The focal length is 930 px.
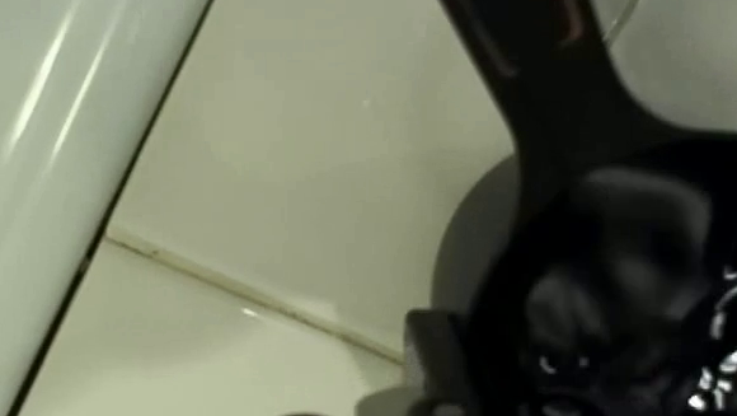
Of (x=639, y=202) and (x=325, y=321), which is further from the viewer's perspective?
(x=325, y=321)

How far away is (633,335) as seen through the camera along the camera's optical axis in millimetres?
191

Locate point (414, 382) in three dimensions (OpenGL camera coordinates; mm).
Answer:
(7, -29, -152)

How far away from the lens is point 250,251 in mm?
210

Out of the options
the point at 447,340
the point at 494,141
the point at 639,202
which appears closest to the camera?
the point at 447,340

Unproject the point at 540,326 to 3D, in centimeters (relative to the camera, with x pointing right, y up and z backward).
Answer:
(3.4, -2.4, -19.0)

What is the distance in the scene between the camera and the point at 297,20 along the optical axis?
198 mm

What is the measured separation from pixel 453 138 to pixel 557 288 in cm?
4.4

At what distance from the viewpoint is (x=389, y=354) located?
0.225 metres

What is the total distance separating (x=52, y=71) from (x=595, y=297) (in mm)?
120

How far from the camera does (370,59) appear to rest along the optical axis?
0.203 meters

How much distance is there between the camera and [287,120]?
0.203 meters

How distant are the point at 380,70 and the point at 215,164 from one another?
4.1 centimetres

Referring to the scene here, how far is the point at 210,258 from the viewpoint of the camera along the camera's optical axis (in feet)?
0.685

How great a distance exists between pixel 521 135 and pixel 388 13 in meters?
0.053

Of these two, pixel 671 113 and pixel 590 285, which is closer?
pixel 590 285

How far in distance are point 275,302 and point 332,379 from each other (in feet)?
0.083

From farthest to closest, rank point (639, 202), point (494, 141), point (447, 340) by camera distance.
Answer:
point (494, 141), point (639, 202), point (447, 340)

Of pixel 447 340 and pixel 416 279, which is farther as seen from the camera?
pixel 416 279

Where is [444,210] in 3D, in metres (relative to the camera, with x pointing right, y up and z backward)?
(0.017, -0.001, -0.217)

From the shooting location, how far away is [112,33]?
191mm

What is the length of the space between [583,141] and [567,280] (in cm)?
3.6

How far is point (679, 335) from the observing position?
0.191 m
